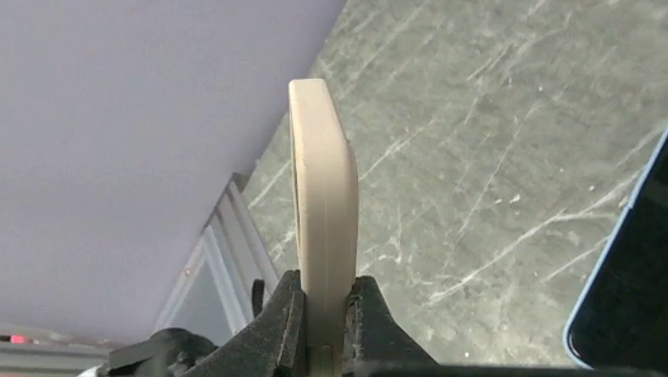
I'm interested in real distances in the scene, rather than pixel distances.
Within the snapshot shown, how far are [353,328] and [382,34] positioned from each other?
0.435 m

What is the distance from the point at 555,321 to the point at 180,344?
24.8 centimetres

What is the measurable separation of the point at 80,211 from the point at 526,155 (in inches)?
19.31

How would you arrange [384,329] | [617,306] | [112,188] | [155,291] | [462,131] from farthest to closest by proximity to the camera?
[155,291] → [112,188] → [462,131] → [617,306] → [384,329]

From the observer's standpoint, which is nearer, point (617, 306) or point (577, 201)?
point (617, 306)

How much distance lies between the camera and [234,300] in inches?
23.04

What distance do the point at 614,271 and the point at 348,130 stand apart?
0.936 feet

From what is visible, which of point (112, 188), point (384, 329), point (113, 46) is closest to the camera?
point (384, 329)

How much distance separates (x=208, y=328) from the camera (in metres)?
0.619

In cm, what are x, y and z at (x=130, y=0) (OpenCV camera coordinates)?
(-18.5, -17.1, 51.9)

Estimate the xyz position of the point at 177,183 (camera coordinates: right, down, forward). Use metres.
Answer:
(-0.179, -0.005, 0.642)

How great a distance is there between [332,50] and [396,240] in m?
0.237

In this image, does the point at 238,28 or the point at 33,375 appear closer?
the point at 238,28

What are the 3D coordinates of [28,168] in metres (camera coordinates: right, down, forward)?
(-0.310, -0.020, 0.573)

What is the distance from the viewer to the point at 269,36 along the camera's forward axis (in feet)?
1.909

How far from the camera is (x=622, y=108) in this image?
0.298 metres

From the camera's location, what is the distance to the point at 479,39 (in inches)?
15.81

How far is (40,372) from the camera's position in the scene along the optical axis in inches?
25.51

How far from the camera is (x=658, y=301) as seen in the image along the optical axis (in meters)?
0.246

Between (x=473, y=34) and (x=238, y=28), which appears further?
(x=238, y=28)

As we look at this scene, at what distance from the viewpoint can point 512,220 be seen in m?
0.337

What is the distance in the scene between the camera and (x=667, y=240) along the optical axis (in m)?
0.250

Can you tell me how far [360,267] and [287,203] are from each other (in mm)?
142
